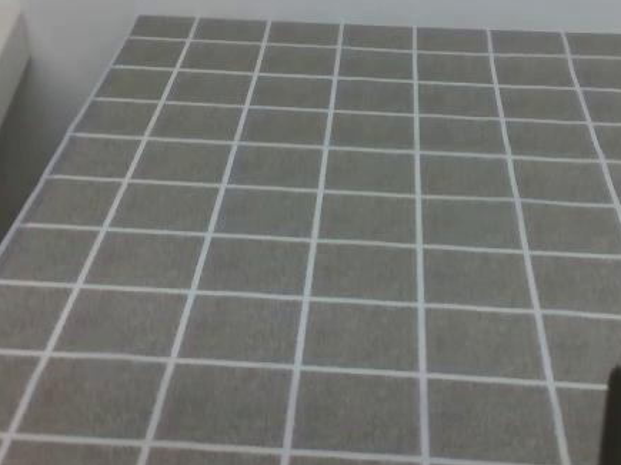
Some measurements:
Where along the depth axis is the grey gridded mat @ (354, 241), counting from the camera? 39.6 centimeters.
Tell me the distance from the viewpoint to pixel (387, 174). 43.8 centimeters.
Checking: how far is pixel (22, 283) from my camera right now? 36.8 centimeters.
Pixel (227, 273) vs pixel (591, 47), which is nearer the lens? Pixel (227, 273).
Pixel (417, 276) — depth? 37.9 centimeters.
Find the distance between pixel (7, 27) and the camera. 52.7 centimeters.
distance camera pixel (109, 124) 46.3 centimeters.
